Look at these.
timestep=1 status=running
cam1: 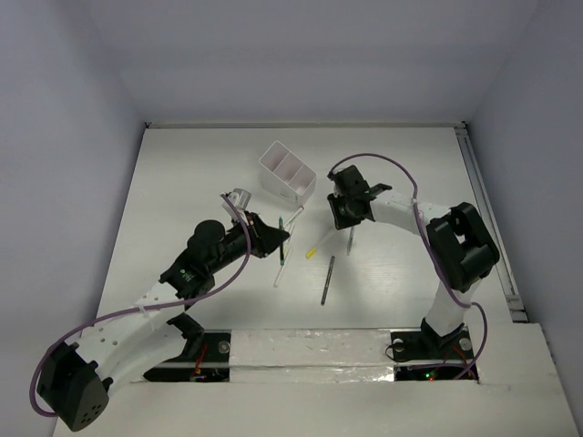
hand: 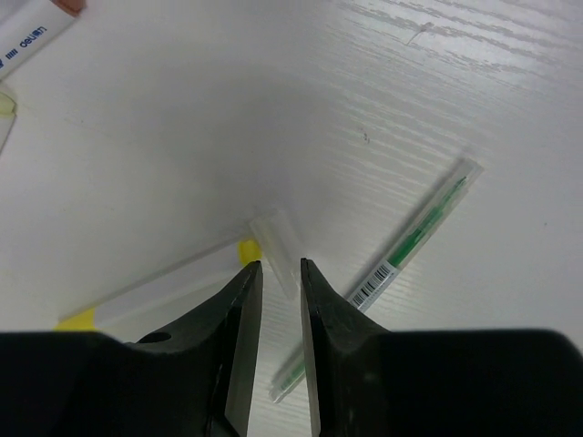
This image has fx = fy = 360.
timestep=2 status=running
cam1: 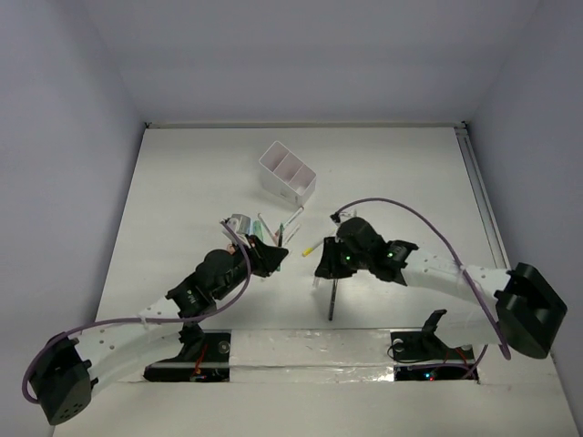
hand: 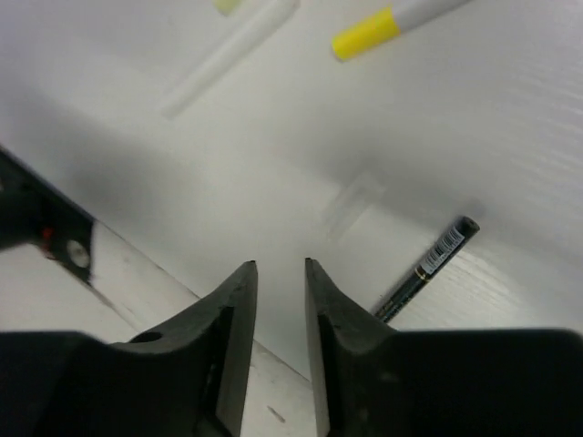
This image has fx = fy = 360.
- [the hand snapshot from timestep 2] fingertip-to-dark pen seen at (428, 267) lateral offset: 75mm right.
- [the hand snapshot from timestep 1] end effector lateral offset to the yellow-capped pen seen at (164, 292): 57mm left.
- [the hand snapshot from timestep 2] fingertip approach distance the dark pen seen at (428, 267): 19mm.
